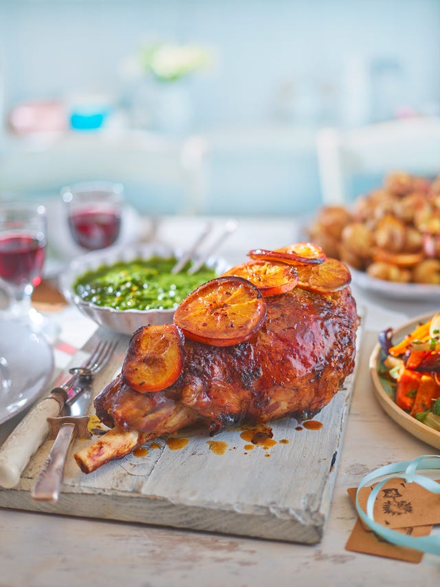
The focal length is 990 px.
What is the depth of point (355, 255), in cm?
125.7
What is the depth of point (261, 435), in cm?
85.9
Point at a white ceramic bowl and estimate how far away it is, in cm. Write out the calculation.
Location: (108, 259)
Opposite edges: (63, 294), (228, 266)
Apparent size = √((228 − 63)² + (294 − 266)²) = 167 px
Actual size ≈ 18.9 cm
Distance from the camera = focal length × actual size ÷ apparent size = 990 × 18.9 ÷ 167 = 112.0 cm
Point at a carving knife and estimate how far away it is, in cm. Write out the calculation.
Location: (64, 441)
Opposite edges: (41, 500), (89, 375)
Apparent size = √((89 − 41)² + (500 − 375)²) = 134 px
Actual size ≈ 11.1 cm
Distance from the camera = focal length × actual size ÷ apparent size = 990 × 11.1 ÷ 134 = 82.0 cm
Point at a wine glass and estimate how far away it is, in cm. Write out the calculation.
Location: (94, 212)
Opposite edges: (92, 182), (96, 249)
Apparent size = √((96 − 92)² + (249 − 182)²) = 67 px
Actual size ≈ 9.0 cm
Distance from the camera = focal length × actual size ÷ apparent size = 990 × 9.0 ÷ 67 = 133.0 cm
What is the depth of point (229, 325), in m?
0.829
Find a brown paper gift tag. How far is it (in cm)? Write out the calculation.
Location: (376, 541)
Opposite edges: (355, 524), (430, 531)
Apparent size = √((430 − 355)² + (531 − 524)²) = 75 px
Actual size ≈ 5.8 cm
Distance from the camera = focal length × actual size ÷ apparent size = 990 × 5.8 ÷ 75 = 76.6 cm
